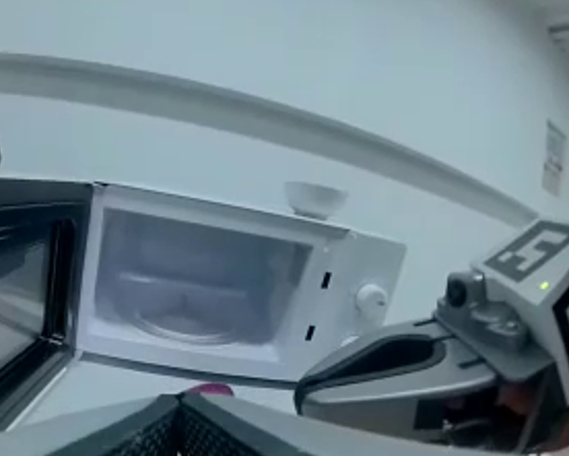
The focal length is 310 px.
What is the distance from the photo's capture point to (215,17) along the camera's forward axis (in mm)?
1252

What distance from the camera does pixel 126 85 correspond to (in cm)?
123.4

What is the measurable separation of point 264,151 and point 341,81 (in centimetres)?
52.0

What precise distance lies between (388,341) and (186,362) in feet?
0.975

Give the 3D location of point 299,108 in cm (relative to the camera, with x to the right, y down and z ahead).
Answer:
(8.8, -56.1, 146.3)

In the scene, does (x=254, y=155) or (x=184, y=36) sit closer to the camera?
(x=184, y=36)

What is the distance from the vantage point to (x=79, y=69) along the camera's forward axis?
1.111 metres

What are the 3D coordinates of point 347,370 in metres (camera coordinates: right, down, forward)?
(0.042, 0.088, 0.191)

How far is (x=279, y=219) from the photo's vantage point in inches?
15.96

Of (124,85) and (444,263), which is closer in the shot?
(124,85)

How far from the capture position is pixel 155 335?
404 millimetres

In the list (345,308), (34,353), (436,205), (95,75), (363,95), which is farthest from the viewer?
(436,205)

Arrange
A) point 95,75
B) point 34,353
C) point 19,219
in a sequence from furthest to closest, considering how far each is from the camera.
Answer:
point 95,75 > point 34,353 > point 19,219

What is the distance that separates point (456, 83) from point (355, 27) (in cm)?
76.1

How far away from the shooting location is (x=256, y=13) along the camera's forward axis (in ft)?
4.336

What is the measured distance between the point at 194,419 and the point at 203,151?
1441 millimetres

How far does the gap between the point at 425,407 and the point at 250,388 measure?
334 mm

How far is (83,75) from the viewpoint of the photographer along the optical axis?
45.22 inches

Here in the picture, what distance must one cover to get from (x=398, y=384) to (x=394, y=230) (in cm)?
184.8

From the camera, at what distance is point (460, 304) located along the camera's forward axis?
7.68 inches

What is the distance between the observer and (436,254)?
6.804ft

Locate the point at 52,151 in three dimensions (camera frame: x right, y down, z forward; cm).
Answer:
(-103.8, -37.5, 114.7)
